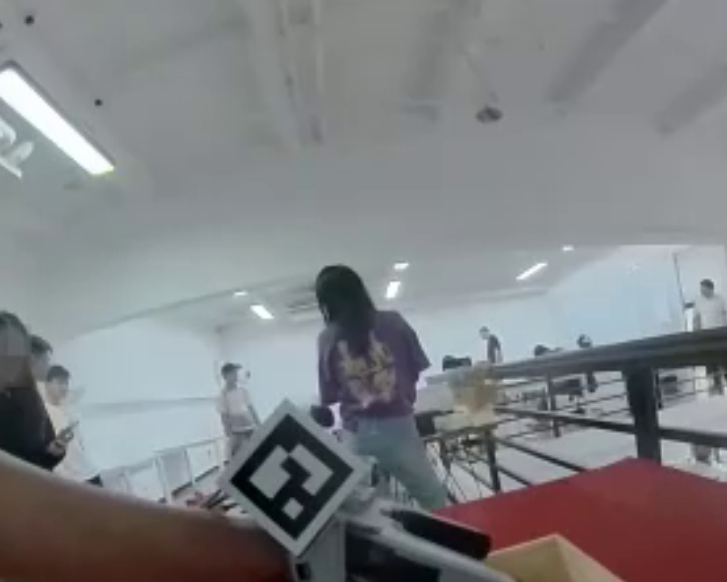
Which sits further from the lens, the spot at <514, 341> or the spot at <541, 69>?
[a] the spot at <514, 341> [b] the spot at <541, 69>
a

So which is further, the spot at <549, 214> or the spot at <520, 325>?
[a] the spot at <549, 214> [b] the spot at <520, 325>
b

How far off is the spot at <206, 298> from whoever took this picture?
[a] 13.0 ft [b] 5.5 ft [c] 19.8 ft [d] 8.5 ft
a

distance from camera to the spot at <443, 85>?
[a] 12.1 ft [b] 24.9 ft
a

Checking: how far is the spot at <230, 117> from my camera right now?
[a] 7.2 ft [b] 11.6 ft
b

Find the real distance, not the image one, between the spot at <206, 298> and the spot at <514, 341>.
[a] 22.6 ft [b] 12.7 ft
b

